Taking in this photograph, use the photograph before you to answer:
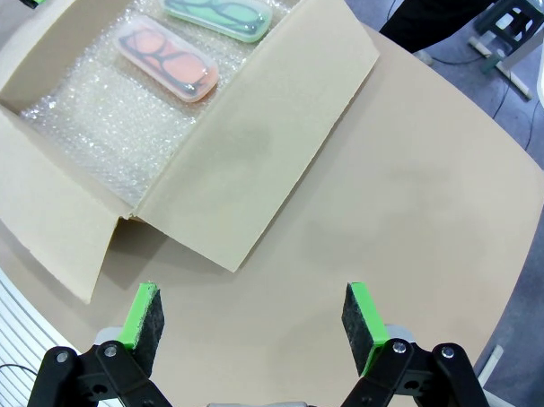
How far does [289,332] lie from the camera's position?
351mm

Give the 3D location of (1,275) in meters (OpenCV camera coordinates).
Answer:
(-0.403, 0.105, 0.353)

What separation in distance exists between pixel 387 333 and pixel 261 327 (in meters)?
0.265

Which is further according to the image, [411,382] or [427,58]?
[427,58]

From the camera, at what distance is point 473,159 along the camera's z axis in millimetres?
393

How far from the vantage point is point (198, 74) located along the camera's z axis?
382mm

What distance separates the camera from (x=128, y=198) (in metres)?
0.340

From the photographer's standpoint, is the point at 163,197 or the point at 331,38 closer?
the point at 163,197

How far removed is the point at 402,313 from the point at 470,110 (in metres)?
0.308

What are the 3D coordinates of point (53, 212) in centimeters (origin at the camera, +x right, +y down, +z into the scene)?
(-21.9, 0.9, 27.4)

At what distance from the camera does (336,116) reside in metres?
0.364

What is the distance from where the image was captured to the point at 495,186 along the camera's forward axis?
389mm

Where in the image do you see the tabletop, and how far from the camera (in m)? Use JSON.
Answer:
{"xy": [419, 212], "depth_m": 0.378}

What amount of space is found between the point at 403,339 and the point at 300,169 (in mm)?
263

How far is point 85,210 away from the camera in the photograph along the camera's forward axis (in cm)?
26.3

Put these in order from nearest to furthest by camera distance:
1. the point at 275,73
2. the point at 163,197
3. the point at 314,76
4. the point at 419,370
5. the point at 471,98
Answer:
the point at 419,370 < the point at 163,197 < the point at 275,73 < the point at 314,76 < the point at 471,98

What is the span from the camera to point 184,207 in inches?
11.53

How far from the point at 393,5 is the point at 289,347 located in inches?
70.84
